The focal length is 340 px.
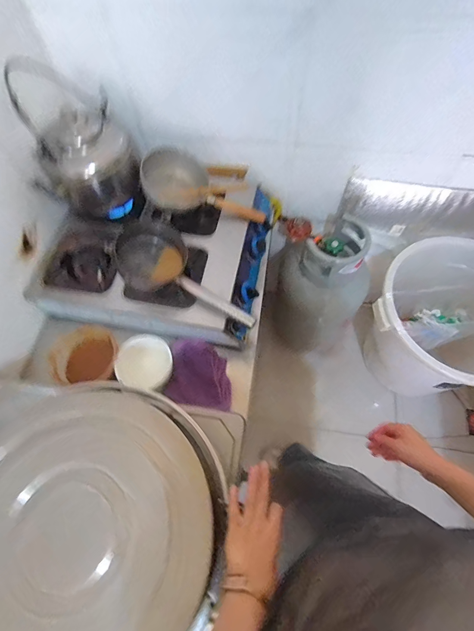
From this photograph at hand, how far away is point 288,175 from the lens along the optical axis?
102.5 centimetres

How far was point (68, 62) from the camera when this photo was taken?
0.76 meters

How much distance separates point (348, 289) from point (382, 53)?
0.63 metres

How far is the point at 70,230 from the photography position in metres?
0.89

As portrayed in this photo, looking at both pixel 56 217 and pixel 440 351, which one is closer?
pixel 56 217

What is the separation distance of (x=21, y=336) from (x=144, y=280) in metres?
0.34

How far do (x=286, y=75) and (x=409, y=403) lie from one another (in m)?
1.24

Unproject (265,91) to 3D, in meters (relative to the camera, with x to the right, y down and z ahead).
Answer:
(0.071, -0.561, 0.846)

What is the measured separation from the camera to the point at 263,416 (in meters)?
1.39

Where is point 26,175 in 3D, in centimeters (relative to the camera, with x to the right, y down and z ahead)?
(-48.1, -32.0, 77.1)

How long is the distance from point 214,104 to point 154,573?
101.4cm

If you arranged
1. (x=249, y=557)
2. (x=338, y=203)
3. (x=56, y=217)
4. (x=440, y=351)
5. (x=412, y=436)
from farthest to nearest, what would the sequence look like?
1. (x=440, y=351)
2. (x=338, y=203)
3. (x=56, y=217)
4. (x=412, y=436)
5. (x=249, y=557)

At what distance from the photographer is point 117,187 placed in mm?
858

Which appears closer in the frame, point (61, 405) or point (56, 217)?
point (61, 405)

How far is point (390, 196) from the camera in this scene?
101.5cm

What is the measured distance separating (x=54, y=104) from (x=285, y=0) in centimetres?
55.4

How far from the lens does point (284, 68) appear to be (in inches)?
31.16

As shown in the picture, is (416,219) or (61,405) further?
(416,219)

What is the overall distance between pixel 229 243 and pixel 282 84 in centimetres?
40.0

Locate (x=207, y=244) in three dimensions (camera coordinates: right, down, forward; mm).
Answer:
(-77, -183, 874)

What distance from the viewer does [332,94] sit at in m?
0.83

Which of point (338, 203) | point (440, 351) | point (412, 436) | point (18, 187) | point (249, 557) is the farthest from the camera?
point (440, 351)

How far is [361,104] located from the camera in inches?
33.63
